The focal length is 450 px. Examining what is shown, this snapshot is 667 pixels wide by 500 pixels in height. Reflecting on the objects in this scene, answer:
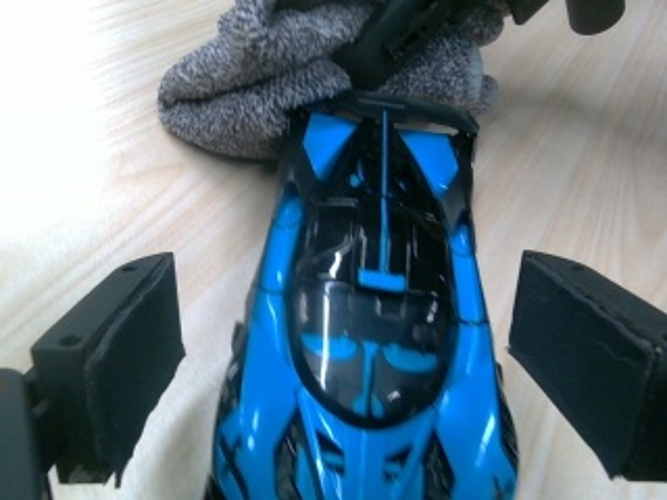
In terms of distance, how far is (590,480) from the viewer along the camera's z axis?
0.417 feet

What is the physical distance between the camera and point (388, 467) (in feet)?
0.312

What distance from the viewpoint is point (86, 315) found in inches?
2.73

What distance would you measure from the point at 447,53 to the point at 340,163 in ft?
0.233

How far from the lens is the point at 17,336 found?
12.3 cm

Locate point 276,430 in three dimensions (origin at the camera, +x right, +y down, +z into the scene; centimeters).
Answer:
(-1.3, 3.9, 9.8)

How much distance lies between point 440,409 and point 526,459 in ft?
0.144

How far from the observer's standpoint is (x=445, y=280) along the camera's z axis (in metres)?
0.123

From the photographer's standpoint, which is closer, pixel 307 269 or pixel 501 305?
pixel 307 269

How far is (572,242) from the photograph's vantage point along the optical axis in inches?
7.34

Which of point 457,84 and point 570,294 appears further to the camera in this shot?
point 457,84

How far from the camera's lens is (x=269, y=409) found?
0.100 meters

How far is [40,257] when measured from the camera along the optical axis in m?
0.140

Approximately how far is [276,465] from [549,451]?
8.2cm

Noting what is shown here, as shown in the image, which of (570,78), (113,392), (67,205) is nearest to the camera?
(113,392)

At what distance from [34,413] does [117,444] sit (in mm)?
14

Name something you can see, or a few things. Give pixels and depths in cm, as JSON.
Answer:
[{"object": "car", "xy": [376, 336], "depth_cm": 11.0}]

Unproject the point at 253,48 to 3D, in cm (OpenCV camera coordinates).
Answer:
(-2.7, -6.8, 15.0)
